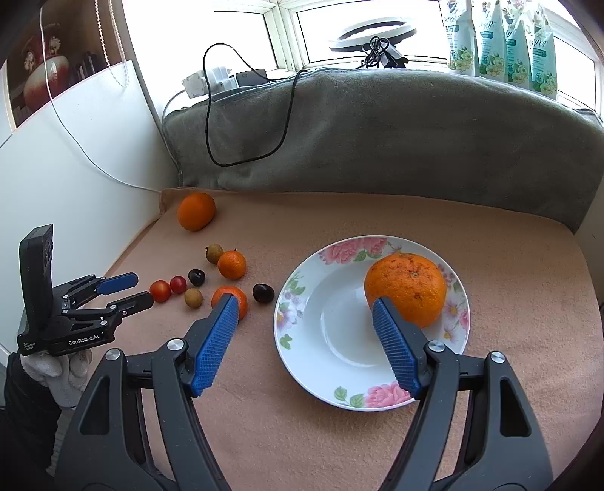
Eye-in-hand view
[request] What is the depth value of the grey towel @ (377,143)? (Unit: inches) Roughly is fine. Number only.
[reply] 10
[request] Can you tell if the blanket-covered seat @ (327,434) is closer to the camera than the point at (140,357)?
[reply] no
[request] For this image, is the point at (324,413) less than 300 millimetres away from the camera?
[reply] yes
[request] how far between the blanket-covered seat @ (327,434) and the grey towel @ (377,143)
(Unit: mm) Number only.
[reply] 309
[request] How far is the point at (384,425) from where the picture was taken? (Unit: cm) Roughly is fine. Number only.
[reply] 13
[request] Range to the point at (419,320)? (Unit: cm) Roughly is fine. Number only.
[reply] 16
